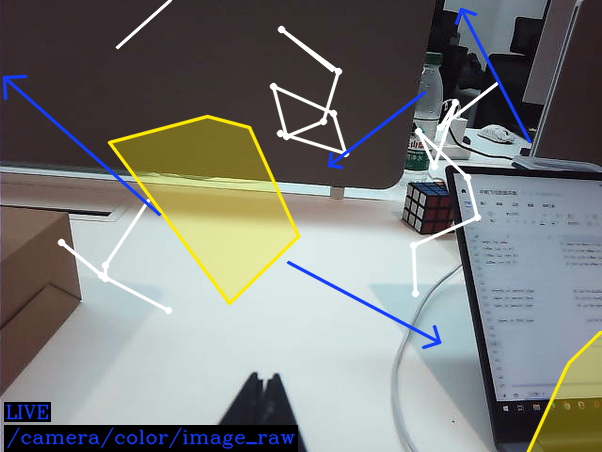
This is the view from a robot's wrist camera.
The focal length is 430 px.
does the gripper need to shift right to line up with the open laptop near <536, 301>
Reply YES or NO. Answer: YES
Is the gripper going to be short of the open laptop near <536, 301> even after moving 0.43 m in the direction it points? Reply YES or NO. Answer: NO
